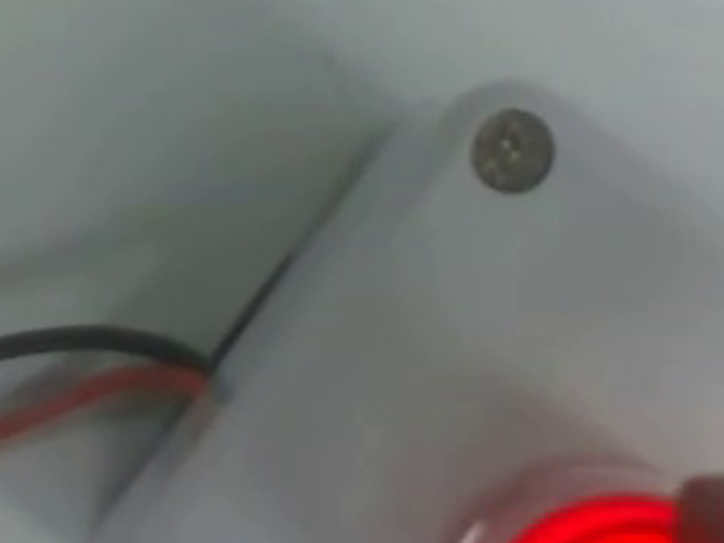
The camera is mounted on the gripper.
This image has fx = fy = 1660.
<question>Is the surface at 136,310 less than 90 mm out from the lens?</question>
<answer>No</answer>
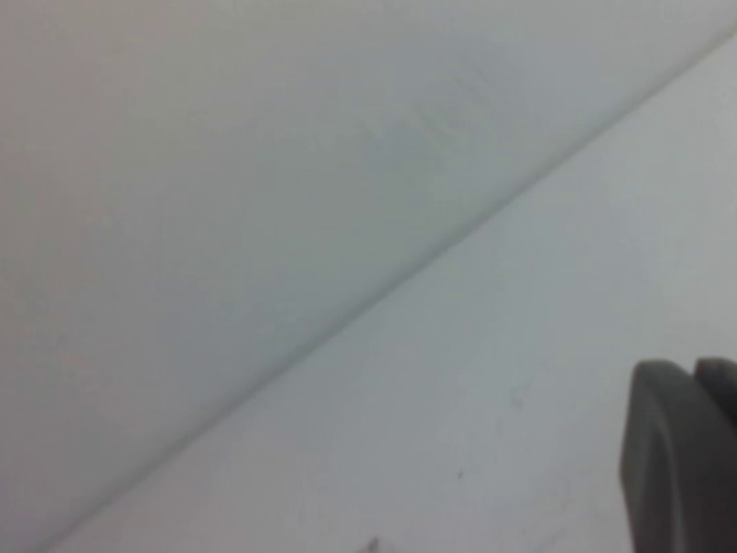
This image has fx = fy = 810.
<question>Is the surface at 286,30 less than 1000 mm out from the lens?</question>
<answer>Yes</answer>
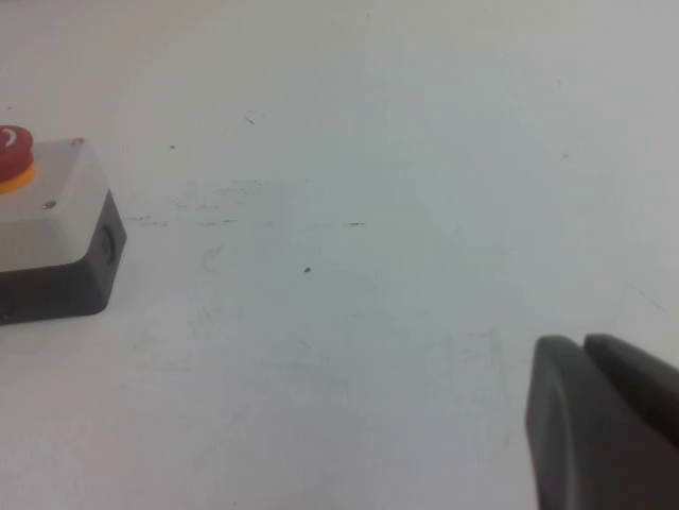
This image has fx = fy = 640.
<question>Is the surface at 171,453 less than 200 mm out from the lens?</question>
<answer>No</answer>
